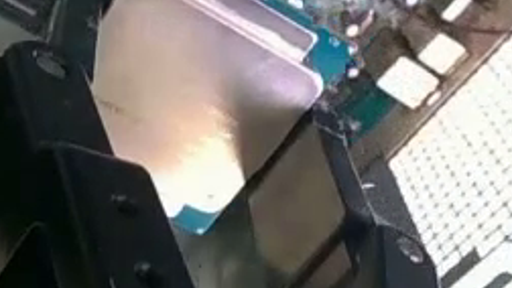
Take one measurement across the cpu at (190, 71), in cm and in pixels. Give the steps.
True size ≈ 4.0 cm
Edges: (110, 1), (278, 148)
Size in pixels = √((278 - 110)² + (148 - 1)²) = 223 px
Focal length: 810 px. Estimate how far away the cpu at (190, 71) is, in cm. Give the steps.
Distance = focal length × true size / size in pixels = 810 × 4.0 / 223 = 14.5 cm
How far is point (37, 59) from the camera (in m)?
0.110
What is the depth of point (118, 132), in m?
0.146
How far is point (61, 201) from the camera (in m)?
0.083
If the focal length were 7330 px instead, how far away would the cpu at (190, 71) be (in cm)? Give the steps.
Distance = focal length × true size / size in pixels = 7330 × 4.0 / 223 = 131.5 cm
